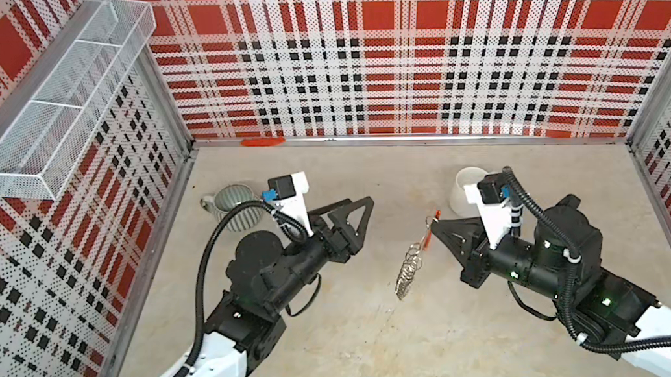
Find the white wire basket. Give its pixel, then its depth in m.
(26, 165), 0.690 m
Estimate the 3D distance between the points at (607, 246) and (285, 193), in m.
0.731
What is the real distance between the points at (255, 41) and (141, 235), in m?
0.507
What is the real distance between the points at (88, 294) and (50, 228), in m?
0.165
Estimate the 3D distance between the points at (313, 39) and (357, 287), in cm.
55.6
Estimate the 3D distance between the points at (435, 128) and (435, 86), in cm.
14.2
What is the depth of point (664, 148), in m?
1.174
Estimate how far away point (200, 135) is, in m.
1.283
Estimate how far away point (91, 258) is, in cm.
90.5
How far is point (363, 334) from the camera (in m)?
0.916
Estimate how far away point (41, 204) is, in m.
0.777
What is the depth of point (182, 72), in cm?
112.9
